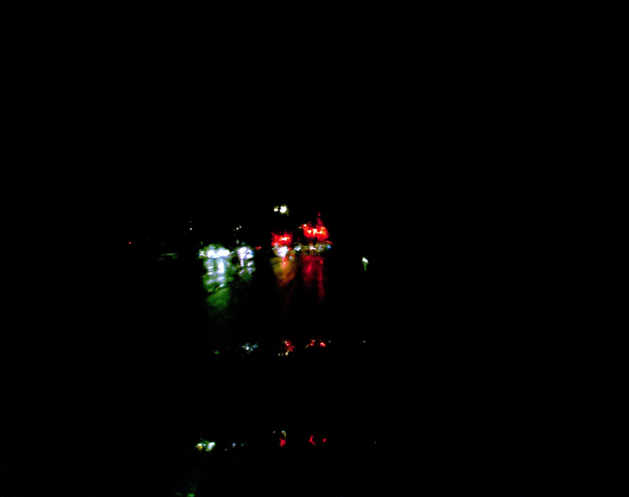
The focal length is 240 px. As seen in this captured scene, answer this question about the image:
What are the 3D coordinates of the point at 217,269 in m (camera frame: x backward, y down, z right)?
(-16.93, 1.58, -7.27)

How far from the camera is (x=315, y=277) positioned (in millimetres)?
12599

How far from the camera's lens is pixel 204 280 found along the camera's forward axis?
1136 cm

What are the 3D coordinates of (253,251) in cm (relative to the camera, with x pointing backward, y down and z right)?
(-2887, 50, -804)

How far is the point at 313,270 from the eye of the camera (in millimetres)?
16413

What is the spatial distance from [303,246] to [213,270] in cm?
6287

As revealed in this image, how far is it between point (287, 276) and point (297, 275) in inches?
21.7

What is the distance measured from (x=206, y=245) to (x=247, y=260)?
91.4ft

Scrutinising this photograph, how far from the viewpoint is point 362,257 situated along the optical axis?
1418cm

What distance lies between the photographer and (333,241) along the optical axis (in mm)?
69246

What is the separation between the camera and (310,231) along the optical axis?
6902 cm

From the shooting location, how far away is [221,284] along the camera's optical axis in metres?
10.2

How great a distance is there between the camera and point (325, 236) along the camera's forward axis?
228 ft

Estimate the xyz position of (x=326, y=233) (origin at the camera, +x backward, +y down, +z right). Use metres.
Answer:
(-69.19, -3.90, 2.20)

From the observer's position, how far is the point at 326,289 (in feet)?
29.1

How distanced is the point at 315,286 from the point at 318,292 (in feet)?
3.13
